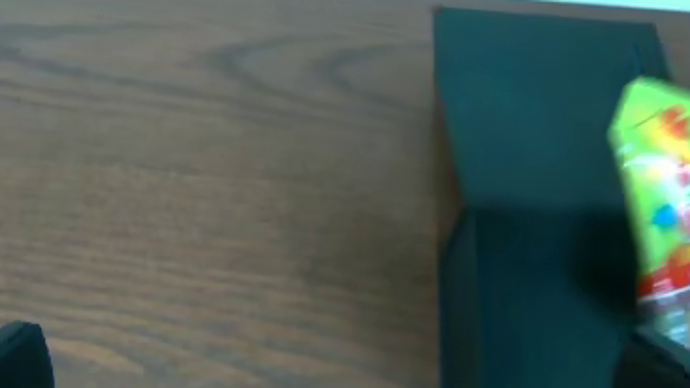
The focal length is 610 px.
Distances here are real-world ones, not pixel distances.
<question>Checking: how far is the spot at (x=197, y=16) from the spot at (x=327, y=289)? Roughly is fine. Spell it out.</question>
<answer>Twenty-seven centimetres</answer>
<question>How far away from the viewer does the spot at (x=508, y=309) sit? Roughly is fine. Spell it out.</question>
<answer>Forty-one centimetres</answer>
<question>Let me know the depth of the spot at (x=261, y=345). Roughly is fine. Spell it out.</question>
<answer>Thirty-nine centimetres</answer>
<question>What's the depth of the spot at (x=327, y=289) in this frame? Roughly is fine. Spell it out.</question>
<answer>Forty-one centimetres</answer>
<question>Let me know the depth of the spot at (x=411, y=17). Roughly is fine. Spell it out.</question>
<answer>Fifty-three centimetres</answer>
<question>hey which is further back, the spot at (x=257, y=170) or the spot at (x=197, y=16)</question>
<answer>The spot at (x=197, y=16)</answer>
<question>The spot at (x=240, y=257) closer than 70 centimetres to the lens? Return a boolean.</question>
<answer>True</answer>
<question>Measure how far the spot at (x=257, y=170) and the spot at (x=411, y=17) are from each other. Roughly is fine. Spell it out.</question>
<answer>Twenty centimetres</answer>
